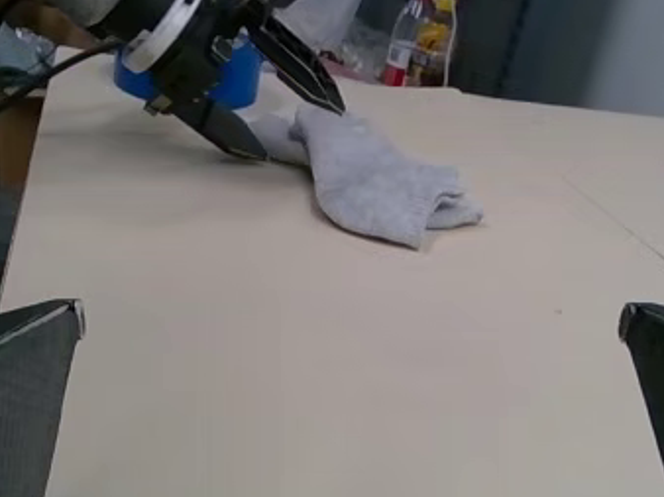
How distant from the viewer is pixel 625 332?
0.11 meters

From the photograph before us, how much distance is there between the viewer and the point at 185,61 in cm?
41.6

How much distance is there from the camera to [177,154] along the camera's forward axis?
490mm

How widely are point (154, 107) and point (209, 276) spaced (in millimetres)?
136

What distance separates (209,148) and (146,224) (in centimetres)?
12.4

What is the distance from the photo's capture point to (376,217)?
45.2 cm

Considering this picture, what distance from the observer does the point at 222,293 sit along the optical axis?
0.35m

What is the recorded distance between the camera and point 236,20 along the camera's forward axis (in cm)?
42.9

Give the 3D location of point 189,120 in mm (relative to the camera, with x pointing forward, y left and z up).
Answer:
(453, 83, 75)

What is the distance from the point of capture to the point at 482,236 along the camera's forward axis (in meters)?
0.47

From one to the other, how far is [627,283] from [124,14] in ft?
1.04

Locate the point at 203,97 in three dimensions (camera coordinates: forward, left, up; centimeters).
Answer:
(44.2, 7.4, 8.6)

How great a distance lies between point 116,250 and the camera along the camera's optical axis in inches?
14.59

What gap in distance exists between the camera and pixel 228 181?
466 mm

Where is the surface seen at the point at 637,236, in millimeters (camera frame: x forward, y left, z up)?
(527, -205, 8)
